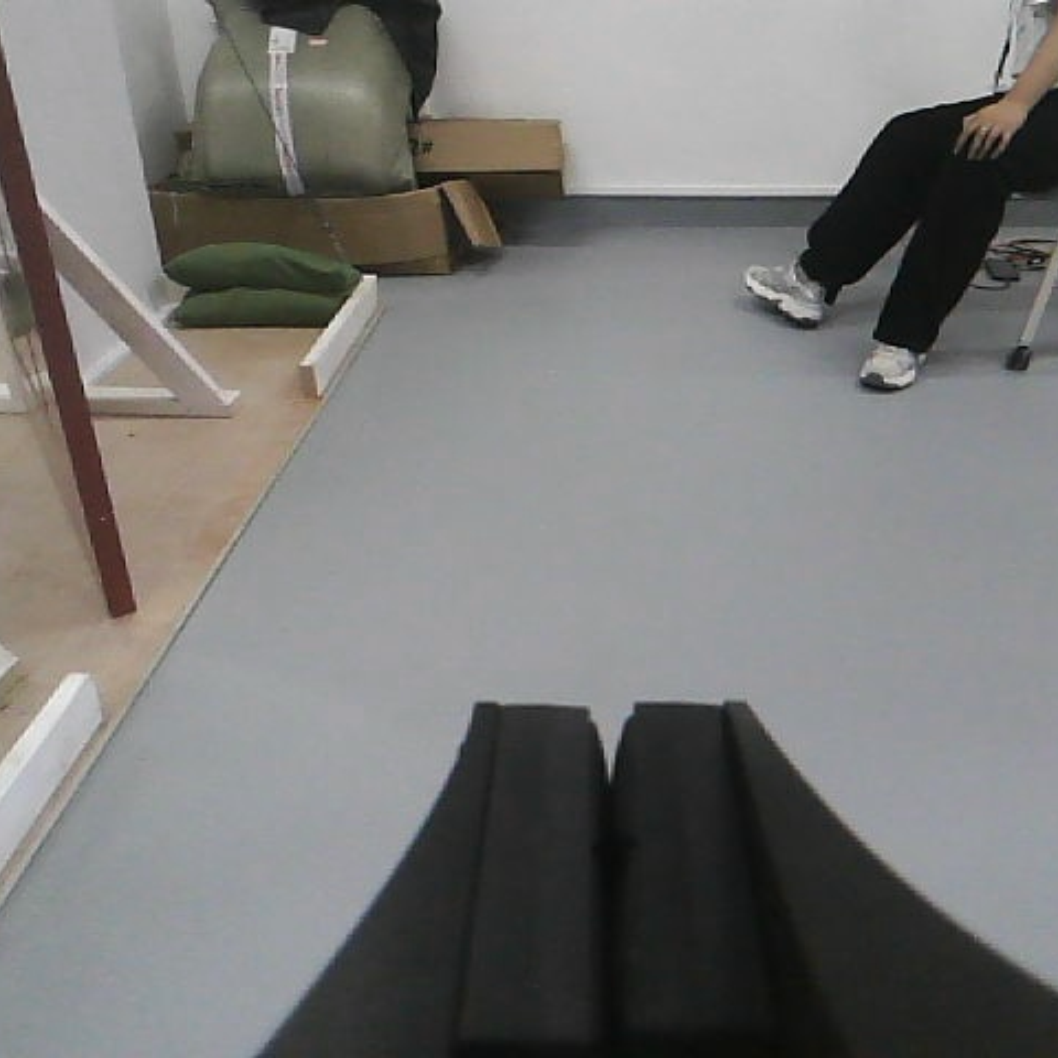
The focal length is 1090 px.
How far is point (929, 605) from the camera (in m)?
1.751
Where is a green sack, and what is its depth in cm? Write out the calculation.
Position in the image: (221, 265)
Opposite edges: (166, 264), (355, 270)
Size in pixels = √((355 - 166)² + (270 - 264)²) = 189 px
Real size ≈ 47.2 cm
Depth = focal length × real size / size in pixels = 1090 × 47.2 / 189 = 272.2 cm
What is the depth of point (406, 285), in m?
3.204
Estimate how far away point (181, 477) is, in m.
2.105
